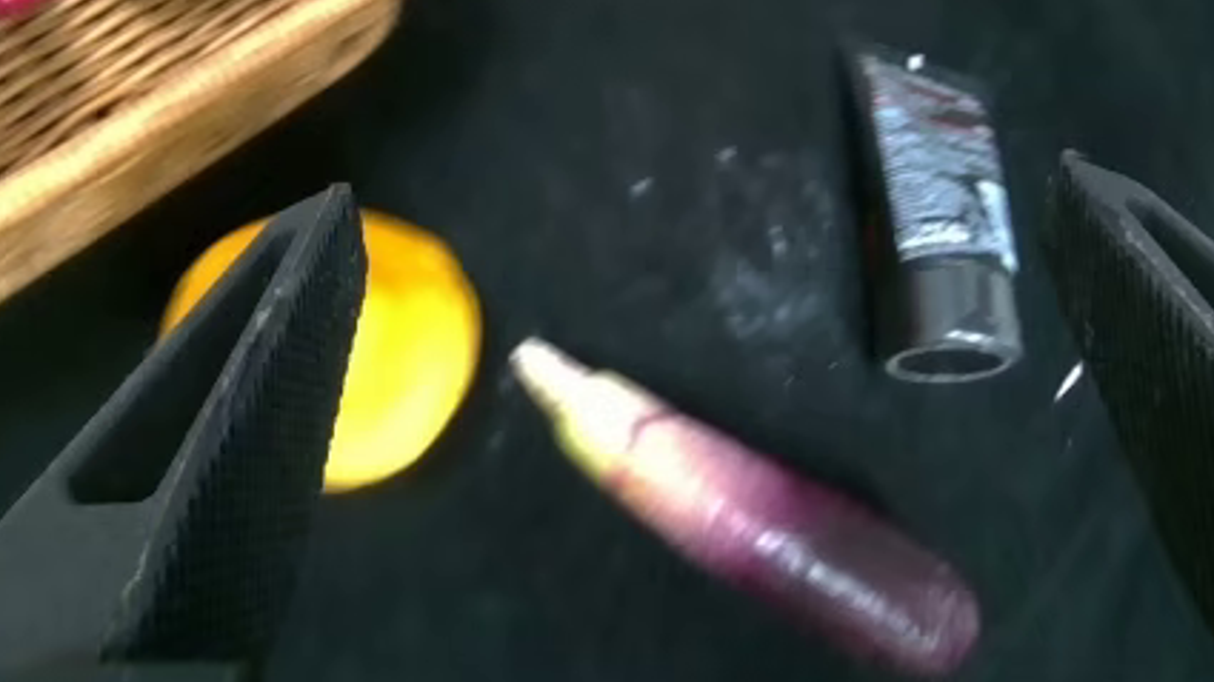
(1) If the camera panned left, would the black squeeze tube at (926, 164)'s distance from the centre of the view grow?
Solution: yes
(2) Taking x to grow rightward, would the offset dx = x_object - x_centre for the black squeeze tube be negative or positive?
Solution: positive
